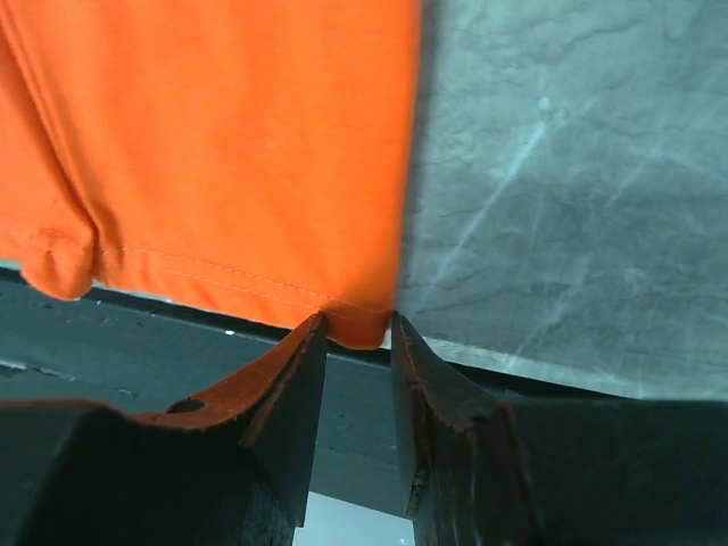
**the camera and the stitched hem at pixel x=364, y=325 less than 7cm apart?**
No

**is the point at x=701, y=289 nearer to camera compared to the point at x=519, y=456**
No

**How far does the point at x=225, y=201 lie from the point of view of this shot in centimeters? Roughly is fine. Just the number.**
14

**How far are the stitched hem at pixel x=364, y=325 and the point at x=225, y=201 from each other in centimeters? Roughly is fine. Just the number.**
6

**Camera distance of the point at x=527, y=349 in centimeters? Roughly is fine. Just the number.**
14

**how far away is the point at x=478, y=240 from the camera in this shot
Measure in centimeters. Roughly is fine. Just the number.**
12

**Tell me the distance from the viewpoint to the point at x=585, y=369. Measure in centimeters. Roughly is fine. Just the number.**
14

